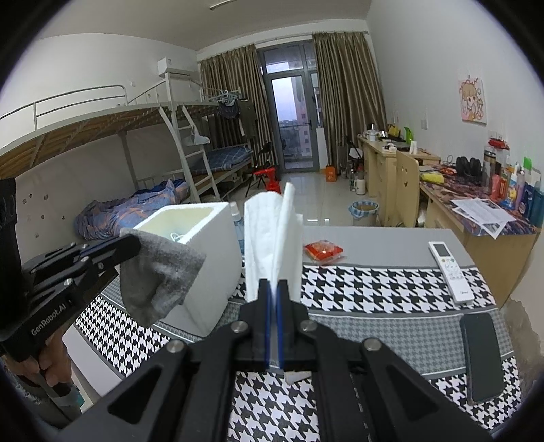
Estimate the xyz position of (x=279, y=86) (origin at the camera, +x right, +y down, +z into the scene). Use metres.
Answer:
(0.126, -2.681, 3.182)

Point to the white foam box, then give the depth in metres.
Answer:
(220, 265), 0.330 metres

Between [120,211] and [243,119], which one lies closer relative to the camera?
[120,211]

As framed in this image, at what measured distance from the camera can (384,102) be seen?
2630 millimetres

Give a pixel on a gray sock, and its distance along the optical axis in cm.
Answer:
[160,279], 15.3 cm

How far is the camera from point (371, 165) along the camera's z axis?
223.5 cm

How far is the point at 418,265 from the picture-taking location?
352mm

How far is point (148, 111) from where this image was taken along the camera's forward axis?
1.51 metres

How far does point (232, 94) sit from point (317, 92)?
1520 mm

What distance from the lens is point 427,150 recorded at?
59.00 inches

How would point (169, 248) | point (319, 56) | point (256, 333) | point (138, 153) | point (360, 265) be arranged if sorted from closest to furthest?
point (256, 333) → point (169, 248) → point (360, 265) → point (138, 153) → point (319, 56)

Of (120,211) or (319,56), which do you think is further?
(319,56)

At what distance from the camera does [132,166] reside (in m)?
2.17

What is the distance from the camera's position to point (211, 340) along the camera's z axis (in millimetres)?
68

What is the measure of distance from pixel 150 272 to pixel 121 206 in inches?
69.23

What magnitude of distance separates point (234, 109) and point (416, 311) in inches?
122.28

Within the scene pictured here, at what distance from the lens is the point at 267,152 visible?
9.806ft

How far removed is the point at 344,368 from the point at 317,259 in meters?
0.36

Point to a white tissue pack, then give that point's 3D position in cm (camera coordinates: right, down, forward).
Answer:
(269, 238), at (-0.2, 0.5, 14.3)

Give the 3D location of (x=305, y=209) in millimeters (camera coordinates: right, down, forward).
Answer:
(389, -252, 2411)
